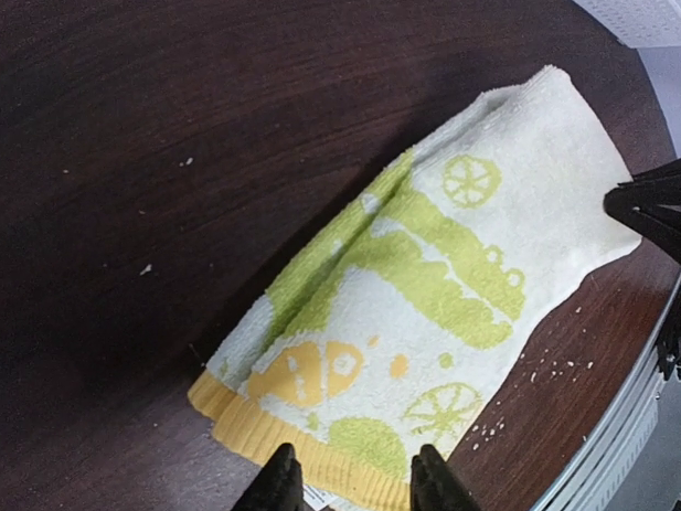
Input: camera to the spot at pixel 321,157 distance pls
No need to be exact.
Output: Approximately 166 millimetres
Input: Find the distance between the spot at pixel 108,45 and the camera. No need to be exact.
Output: Approximately 130 millimetres
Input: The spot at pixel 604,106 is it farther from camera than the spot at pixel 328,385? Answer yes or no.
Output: Yes
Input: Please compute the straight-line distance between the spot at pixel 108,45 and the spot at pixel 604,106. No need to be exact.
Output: Approximately 394 millimetres
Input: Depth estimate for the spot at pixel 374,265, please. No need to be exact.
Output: Approximately 153 millimetres
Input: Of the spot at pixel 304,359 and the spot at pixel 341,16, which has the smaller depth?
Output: The spot at pixel 304,359
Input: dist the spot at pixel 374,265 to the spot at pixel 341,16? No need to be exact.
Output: Approximately 137 millimetres
